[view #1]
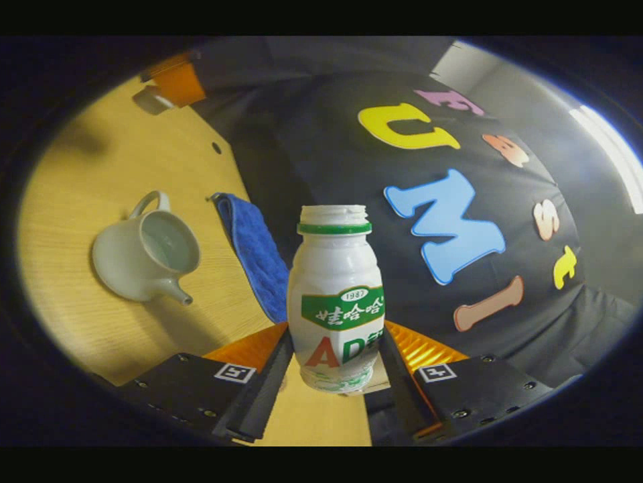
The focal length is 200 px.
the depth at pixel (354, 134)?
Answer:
It's 19.5 inches away.
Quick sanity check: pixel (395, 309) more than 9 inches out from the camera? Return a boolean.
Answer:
True
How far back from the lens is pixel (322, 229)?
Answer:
I'd say 3.9 inches.
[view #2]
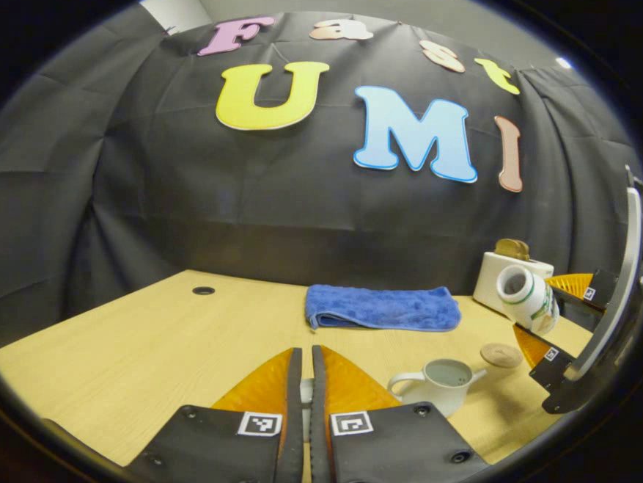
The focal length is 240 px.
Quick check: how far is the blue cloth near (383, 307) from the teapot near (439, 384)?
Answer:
Looks like 13.2 inches.
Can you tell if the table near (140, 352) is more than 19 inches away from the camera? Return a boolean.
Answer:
False
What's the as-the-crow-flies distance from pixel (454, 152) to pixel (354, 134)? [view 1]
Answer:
About 12.6 inches.
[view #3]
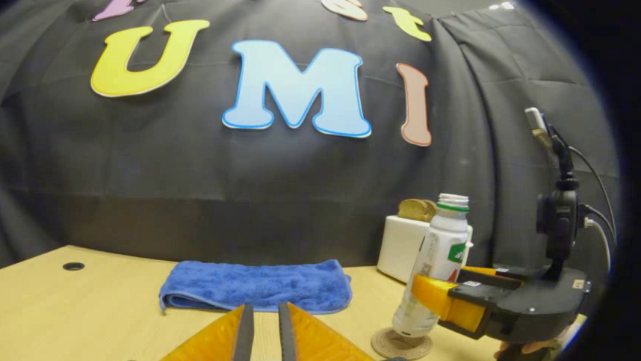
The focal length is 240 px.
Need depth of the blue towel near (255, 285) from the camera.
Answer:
It's about 16.2 inches away.
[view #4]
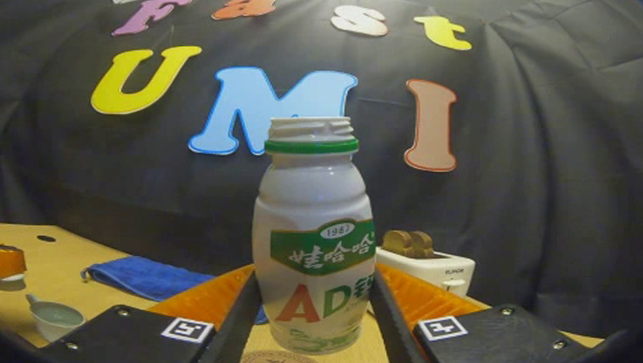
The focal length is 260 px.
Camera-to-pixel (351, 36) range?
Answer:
22.2 inches.
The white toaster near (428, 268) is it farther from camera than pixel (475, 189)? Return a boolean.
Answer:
False
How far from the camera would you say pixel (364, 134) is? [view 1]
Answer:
Roughly 19.3 inches from the viewpoint.
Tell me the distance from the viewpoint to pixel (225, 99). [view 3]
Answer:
About 22.7 inches from the camera.
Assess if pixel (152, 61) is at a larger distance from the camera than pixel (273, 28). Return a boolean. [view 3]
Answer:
False
